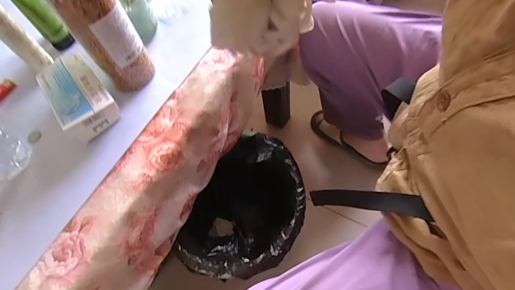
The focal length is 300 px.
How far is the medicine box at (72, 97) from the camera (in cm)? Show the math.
Endpoints: (51, 63), (101, 133)
Actual size ≈ 12.5 cm
Size in the image = sqrt((101 - 51)^2 + (133 - 63)^2) = 86 px
Distance = focal length * actual size / size in the image = 300 * 12.5 / 86 = 43.6 cm
